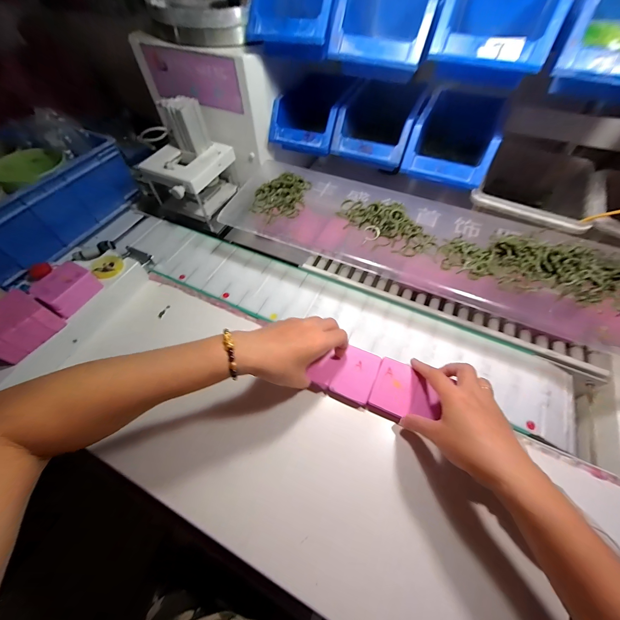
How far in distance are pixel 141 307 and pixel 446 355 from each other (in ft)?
1.654

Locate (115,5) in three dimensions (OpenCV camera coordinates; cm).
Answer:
(-51.1, -79.9, 72.2)

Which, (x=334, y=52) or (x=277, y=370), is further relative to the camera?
(x=334, y=52)

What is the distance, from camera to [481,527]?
11.98 inches

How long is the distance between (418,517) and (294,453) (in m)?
0.162

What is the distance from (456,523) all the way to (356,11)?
66.2 cm

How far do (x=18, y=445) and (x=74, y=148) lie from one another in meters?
0.543

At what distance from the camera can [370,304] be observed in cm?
45.4

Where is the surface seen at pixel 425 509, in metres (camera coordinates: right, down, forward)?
(0.136, 0.234, 0.323)

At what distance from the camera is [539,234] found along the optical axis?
15.34 inches

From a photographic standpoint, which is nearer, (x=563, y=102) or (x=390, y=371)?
(x=390, y=371)

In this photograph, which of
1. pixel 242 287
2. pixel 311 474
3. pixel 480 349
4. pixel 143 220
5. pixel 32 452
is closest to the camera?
pixel 32 452

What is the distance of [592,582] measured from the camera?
0.629ft

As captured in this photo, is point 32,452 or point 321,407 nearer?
point 32,452

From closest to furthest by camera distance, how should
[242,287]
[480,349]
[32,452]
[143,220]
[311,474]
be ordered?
[32,452], [311,474], [480,349], [242,287], [143,220]

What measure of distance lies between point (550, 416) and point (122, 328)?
64.8 cm

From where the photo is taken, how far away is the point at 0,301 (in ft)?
1.230

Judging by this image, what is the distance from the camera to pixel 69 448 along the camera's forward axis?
239 mm

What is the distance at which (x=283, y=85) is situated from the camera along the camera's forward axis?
19.83 inches

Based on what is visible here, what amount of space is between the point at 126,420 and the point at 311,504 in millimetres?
234

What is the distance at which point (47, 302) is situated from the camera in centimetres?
37.1

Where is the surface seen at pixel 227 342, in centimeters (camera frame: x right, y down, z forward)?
(-8.2, 3.3, 27.4)

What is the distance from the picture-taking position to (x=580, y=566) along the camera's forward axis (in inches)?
7.76
